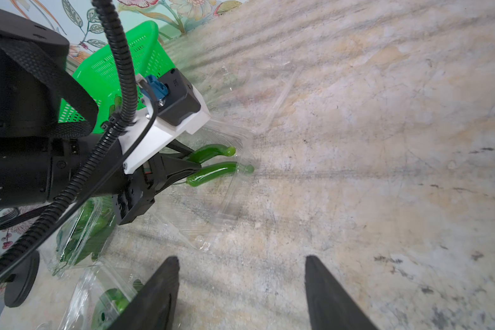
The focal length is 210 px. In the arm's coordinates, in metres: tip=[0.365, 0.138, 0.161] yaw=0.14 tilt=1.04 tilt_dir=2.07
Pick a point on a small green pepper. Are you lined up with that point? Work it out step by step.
Small green pepper: at (213, 171)
Going straight down, the gripper lands at: (320, 272)
Error right in the picture ≈ -0.111 m
Error up in the picture ≈ 0.109 m
Picture right, in the arm's axes = (cos(yaw), sin(yaw)) = (cos(0.14), sin(0.14)) = (0.990, 0.140)
Picture up, in the arm's axes = (-sin(yaw), cos(yaw)) = (-0.140, 0.990)
Move = error right * picture right + error up * picture up = -0.111 * (0.990, 0.140) + 0.109 * (-0.140, 0.990) = (-0.125, 0.092) m
Goal = tip + move = (0.365, 0.138) + (-0.125, 0.092) = (0.240, 0.230) m
Length of the move = sqrt((-0.125)^2 + 0.092^2) = 0.155 m
Lined up (within 0.02 m)? 0.155 >= 0.02, so no
